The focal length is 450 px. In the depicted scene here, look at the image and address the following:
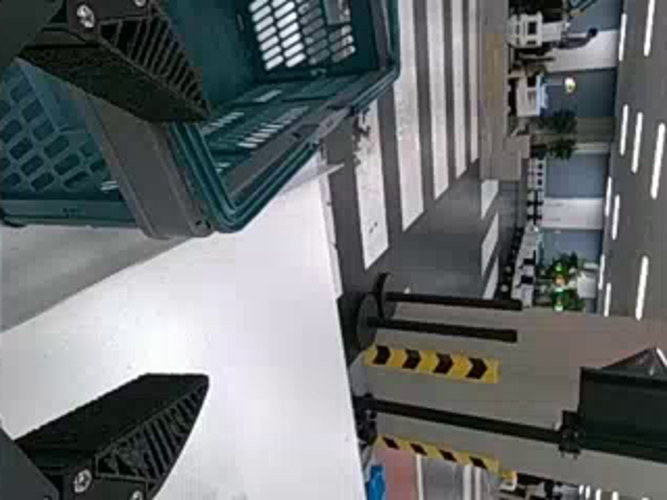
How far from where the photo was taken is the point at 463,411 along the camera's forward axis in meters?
2.566

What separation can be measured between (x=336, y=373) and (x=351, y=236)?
184.6 centimetres

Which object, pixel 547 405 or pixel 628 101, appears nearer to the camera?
pixel 547 405

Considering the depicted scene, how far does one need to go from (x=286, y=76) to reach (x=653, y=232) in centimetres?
854.3

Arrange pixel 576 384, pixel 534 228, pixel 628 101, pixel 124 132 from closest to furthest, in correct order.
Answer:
pixel 124 132 < pixel 576 384 < pixel 628 101 < pixel 534 228

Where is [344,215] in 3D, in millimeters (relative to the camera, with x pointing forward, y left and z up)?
(2439, -68, 185)

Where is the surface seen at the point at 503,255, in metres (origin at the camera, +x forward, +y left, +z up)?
(9.858, -3.831, -0.118)

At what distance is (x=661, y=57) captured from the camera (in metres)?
7.236

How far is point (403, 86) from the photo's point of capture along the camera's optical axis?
3.179 m

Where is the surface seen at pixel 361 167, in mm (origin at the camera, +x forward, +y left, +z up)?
(2611, -168, 476)

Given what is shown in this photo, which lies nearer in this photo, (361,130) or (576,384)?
(576,384)

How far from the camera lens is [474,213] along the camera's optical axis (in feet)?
19.896

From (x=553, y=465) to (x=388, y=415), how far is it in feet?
3.225

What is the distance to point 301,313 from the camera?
0.602 metres

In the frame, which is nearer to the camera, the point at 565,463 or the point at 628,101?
the point at 565,463

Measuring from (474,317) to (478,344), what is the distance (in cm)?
50.2

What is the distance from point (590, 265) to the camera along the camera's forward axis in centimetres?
1316.5

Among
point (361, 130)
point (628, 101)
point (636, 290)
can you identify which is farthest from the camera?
point (628, 101)

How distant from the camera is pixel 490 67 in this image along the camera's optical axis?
20.792 ft

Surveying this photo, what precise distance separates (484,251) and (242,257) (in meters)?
7.199

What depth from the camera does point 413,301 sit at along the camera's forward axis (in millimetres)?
2952

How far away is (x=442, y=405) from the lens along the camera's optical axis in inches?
103.06
